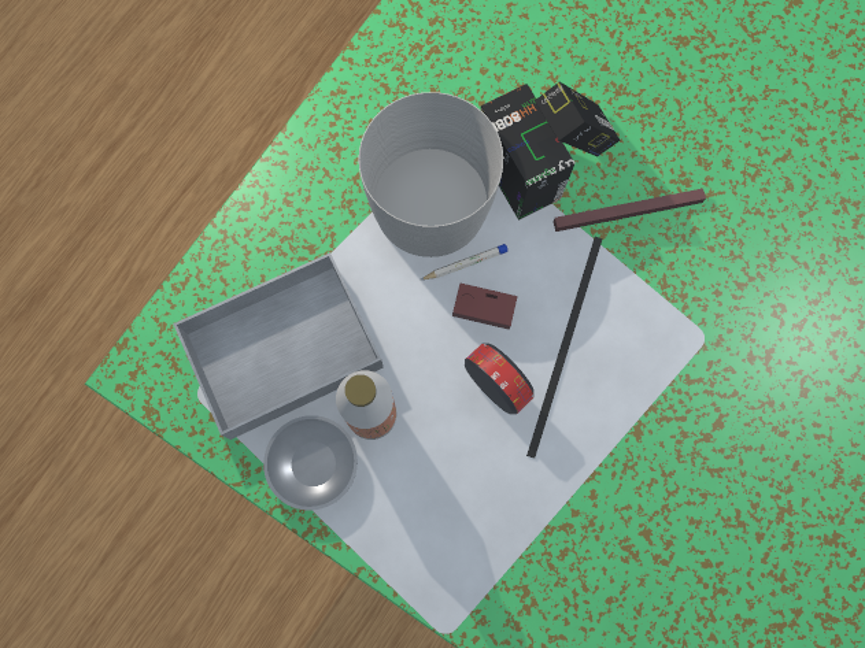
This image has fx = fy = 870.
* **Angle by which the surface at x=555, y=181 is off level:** 90°
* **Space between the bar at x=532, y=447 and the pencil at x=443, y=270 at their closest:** 9.5 cm
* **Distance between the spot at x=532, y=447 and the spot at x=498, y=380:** 11.3 cm
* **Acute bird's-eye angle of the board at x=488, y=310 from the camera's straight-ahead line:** 78°
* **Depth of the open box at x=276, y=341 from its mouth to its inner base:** 4.7 cm
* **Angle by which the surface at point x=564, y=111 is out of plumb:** 58°
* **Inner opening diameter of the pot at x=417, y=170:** 15.6 cm
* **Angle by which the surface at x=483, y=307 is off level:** 0°
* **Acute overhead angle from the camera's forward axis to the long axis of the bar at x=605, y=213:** 77°
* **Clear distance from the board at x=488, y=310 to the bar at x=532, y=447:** 6.4 cm
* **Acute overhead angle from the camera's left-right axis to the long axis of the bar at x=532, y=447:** 71°
